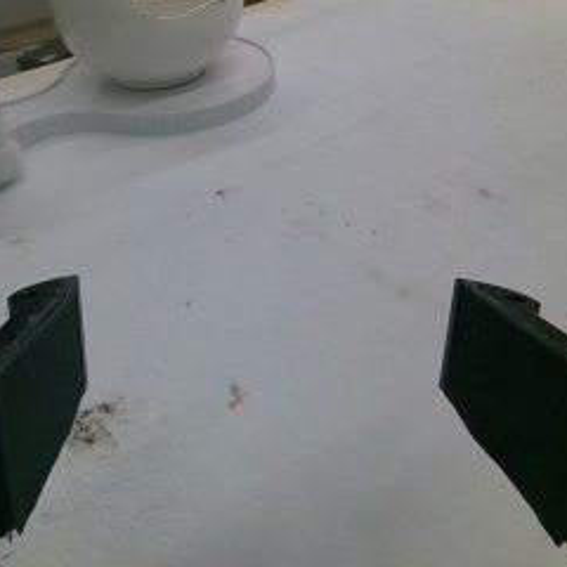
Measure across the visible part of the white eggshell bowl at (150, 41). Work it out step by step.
Actual size ~ 10.9 cm
Edges: (67, 44), (225, 44)
Apparent size = 225 - 67 = 158 px
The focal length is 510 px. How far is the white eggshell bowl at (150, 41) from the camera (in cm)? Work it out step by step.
Depth = focal length * actual size / apparent size = 510 * 10.9 / 158 = 35.2 cm
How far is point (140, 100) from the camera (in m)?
0.362
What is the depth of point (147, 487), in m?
0.171
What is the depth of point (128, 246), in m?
0.264
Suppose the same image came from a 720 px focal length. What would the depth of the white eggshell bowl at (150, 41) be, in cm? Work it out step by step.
Depth = focal length * actual size / apparent size = 720 * 10.9 / 158 = 49.7 cm
